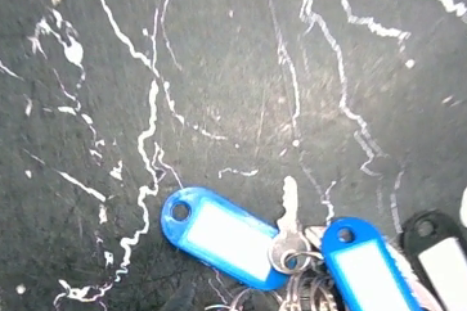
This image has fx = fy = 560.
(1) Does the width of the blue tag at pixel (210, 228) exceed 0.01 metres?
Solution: yes
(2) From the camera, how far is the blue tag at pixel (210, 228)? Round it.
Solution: The blue tag at pixel (210, 228) sits about 0.18 metres away.
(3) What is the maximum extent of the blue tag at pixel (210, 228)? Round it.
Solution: I'd guess 0.04 metres.
